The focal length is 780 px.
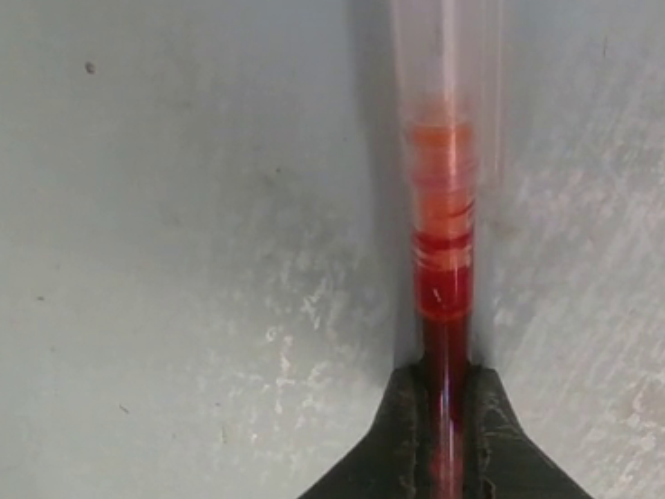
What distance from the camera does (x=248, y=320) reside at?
14.0 cm

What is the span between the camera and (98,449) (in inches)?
6.54

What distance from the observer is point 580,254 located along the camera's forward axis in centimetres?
12.6

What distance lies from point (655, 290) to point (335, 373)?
0.061 m

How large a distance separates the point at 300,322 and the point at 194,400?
0.031 m

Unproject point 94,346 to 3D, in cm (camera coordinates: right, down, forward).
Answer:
(-4.1, 1.7, 14.6)

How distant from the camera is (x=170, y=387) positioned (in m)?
0.153

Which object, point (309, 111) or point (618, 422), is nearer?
point (309, 111)

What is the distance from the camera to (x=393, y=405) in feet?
0.388

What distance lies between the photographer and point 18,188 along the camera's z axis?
0.124 meters

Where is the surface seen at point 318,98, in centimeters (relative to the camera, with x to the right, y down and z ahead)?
(-0.1, -2.1, 11.1)

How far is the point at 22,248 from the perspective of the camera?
0.132 m

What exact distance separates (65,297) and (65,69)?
0.141 feet

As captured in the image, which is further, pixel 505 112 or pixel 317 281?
pixel 317 281

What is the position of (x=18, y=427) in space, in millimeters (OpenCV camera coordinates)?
(-61, 35, 163)

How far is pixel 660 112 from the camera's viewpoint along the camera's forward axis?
108 mm

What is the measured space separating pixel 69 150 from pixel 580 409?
10.4cm

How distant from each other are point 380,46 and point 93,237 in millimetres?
56

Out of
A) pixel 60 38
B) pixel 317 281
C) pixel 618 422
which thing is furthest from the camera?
pixel 618 422

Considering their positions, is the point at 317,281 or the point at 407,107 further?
the point at 317,281

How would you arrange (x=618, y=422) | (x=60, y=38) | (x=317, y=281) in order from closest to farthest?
(x=60, y=38), (x=317, y=281), (x=618, y=422)

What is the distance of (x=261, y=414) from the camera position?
0.515 feet
